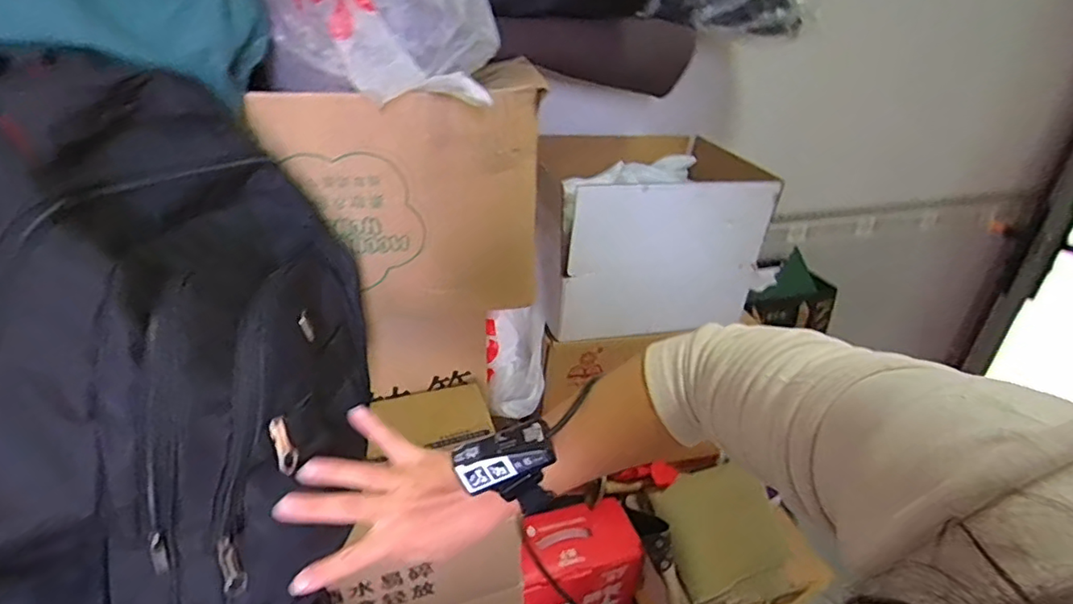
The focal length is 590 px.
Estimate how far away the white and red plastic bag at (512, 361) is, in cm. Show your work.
Edge pixels: (516, 308), (515, 419)
Real size: about 18.8 cm
Size in pixels = sqrt((516 - 515)^2 + (419 - 308)^2) = 111 px
Distance from the camera = focal length * real size / size in pixels = 590 * 18.8 / 111 = 99.9 cm
